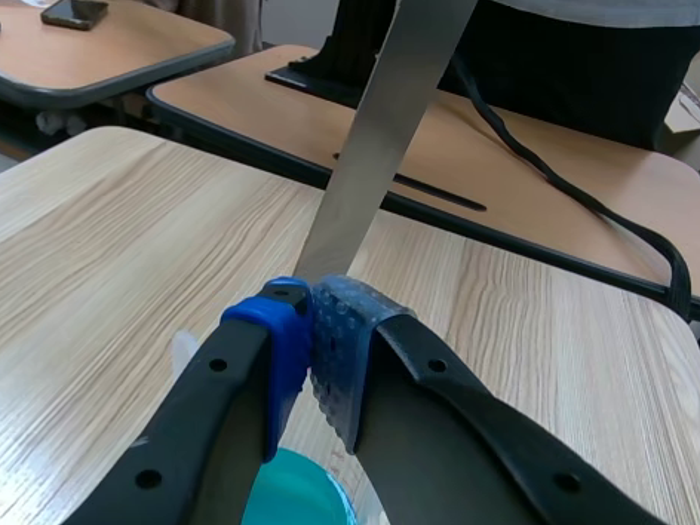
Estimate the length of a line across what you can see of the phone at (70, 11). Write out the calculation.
Physical size: about 9.0 cm
Endpoints: (46, 8), (103, 17)
Apparent size = sqrt((103 - 46)^2 + (17 - 8)^2) = 58 px
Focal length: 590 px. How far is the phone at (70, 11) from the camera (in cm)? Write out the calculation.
Distance = focal length * physical size / apparent size = 590 * 9.0 / 58 = 91.6 cm
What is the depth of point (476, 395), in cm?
8.1
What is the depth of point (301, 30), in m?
2.446
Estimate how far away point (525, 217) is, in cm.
61.7
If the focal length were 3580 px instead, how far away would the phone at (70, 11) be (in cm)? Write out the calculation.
Distance = focal length * physical size / apparent size = 3580 * 9.0 / 58 = 555.5 cm
